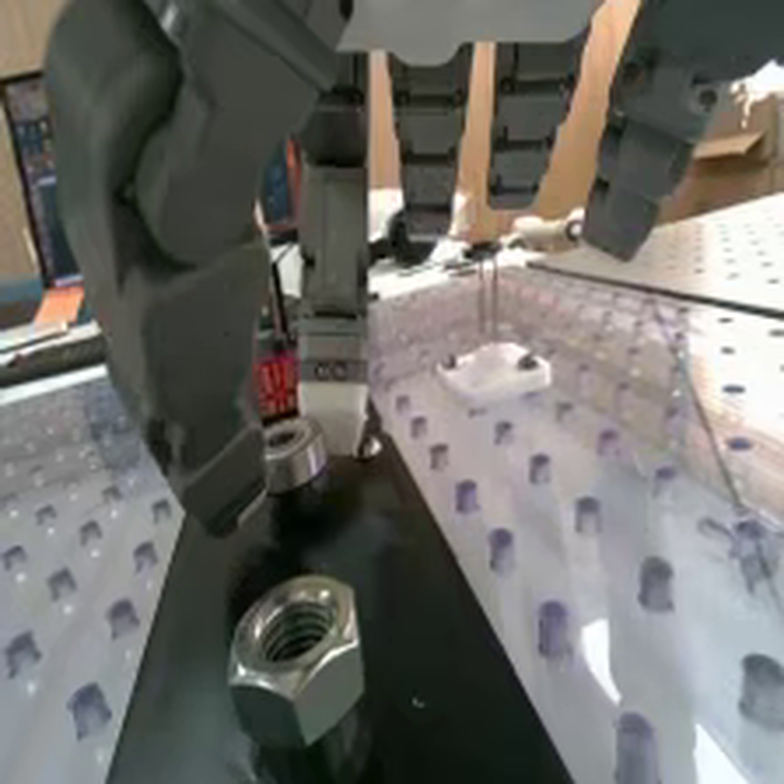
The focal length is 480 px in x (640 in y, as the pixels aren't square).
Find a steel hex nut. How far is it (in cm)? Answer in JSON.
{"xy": [302, 659], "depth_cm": 6.5}
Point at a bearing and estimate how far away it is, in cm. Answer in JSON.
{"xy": [295, 453], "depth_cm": 12.8}
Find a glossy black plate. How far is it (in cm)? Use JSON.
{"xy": [411, 673], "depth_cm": 8.3}
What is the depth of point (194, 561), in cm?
12.3
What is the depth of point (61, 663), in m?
0.116
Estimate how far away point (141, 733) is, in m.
0.082
